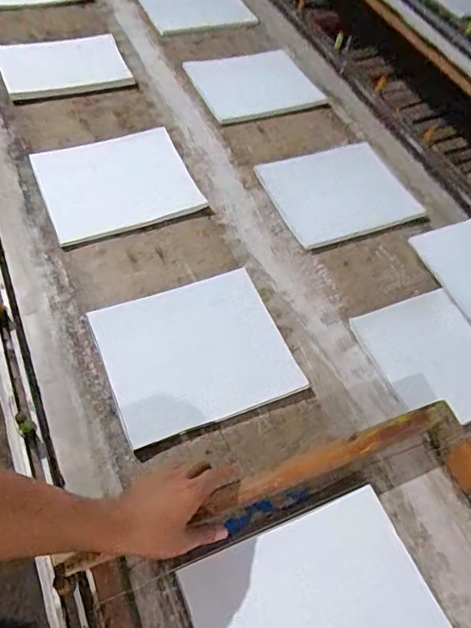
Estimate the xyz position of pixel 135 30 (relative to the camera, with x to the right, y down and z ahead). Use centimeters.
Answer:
(-23.8, -67.6, 116.8)

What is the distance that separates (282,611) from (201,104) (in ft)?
3.08

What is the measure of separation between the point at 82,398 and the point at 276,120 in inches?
27.33

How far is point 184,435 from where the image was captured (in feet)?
2.21

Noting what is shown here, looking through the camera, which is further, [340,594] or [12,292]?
[12,292]

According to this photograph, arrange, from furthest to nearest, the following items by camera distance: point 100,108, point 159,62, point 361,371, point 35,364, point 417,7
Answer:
point 417,7, point 159,62, point 100,108, point 361,371, point 35,364

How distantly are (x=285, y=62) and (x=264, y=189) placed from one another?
0.37 metres

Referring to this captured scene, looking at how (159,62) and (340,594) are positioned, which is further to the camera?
(159,62)

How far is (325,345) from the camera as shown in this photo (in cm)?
78.9

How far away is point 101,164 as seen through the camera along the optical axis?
0.91 m

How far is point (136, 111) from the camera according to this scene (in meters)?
1.02

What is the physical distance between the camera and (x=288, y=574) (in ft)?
1.96

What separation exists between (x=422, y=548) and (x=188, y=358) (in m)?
0.40

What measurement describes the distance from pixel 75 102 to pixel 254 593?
0.93 metres

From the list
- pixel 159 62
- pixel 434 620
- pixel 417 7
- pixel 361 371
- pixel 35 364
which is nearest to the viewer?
pixel 434 620

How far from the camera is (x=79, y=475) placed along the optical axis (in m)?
0.63

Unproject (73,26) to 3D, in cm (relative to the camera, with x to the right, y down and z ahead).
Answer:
(-38.3, -68.0, 115.7)

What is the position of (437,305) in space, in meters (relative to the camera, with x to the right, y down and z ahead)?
(0.323, -0.014, 0.809)

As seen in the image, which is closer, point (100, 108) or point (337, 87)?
point (100, 108)

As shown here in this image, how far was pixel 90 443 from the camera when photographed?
0.66m

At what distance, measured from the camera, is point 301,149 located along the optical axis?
1.02 metres

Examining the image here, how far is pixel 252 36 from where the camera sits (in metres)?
1.24

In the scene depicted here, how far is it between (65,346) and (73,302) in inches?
2.93
